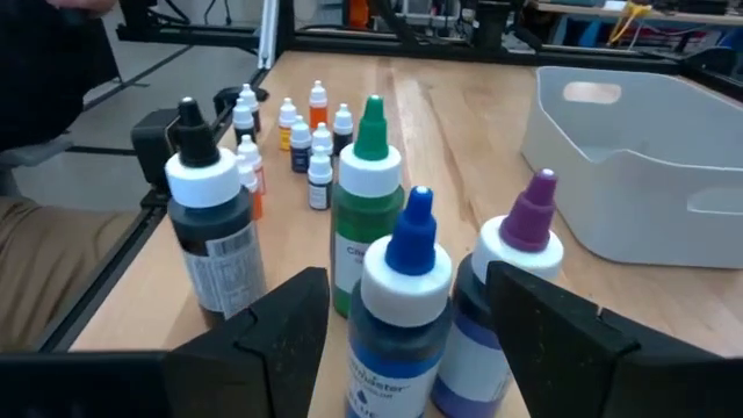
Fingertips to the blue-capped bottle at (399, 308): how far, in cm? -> I'd put it at 1.0 cm.
